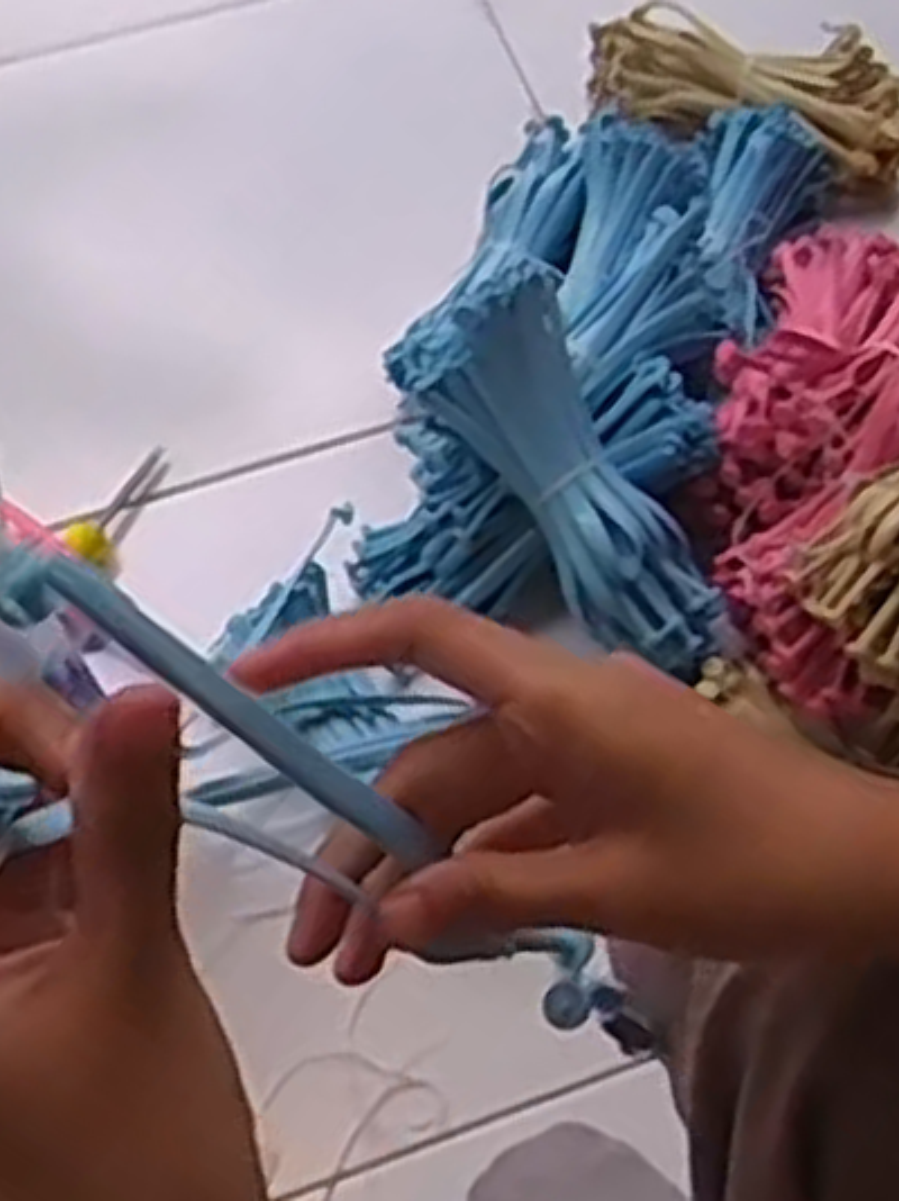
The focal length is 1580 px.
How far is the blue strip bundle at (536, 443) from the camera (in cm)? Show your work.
Endpoints: (483, 266), (687, 682)
Physical size: about 24.0 cm
Apparent size = sqrt((687 - 483)^2 + (682 - 266)^2) = 463 px
Distance from the camera = focal length * physical size / apparent size = 1580 * 24.0 / 463 = 81.9 cm
